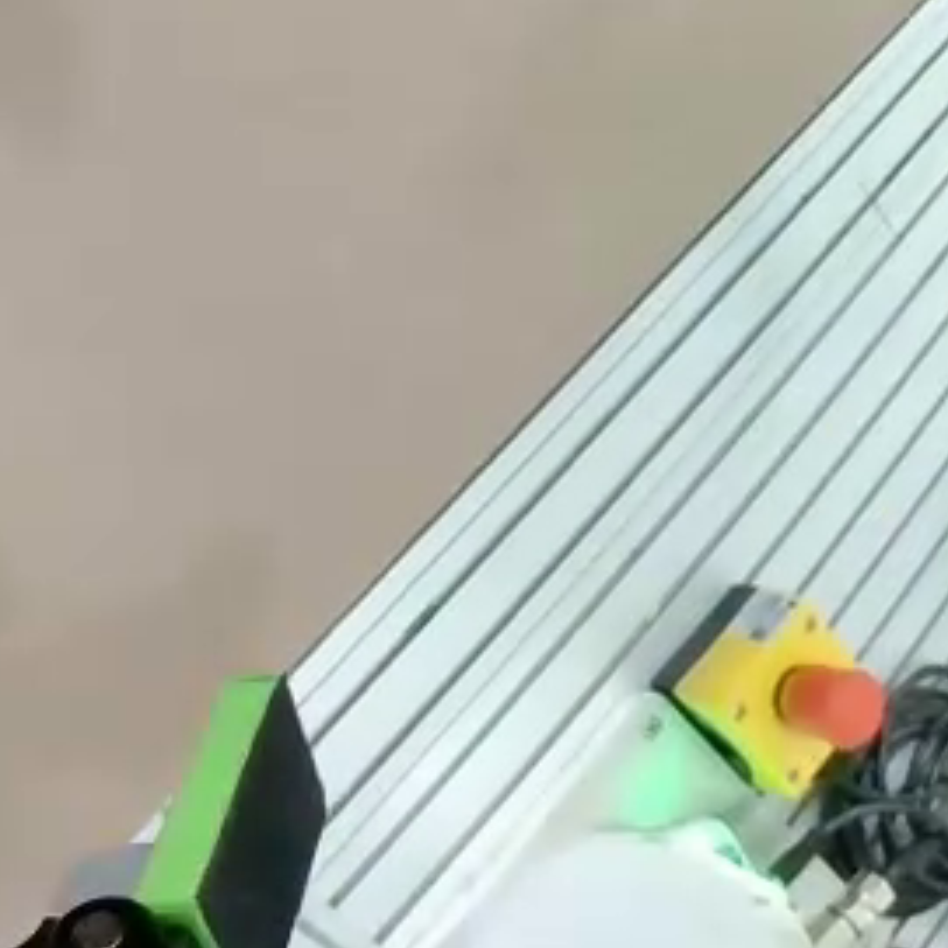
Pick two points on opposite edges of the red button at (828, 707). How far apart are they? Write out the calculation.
Real span ~ 4.9 cm
Edge pixels: (777, 703), (881, 712)
Apparent span = sqrt((881 - 777)**2 + (712 - 703)**2) = 104 px
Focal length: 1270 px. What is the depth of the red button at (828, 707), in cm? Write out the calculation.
Distance from the camera = focal length * real span / apparent span = 1270 * 4.9 / 104 = 59.8 cm
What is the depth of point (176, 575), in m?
0.372
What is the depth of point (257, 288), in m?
0.391
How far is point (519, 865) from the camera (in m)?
0.567
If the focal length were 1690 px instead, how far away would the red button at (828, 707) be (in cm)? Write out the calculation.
Distance from the camera = focal length * real span / apparent span = 1690 * 4.9 / 104 = 79.6 cm
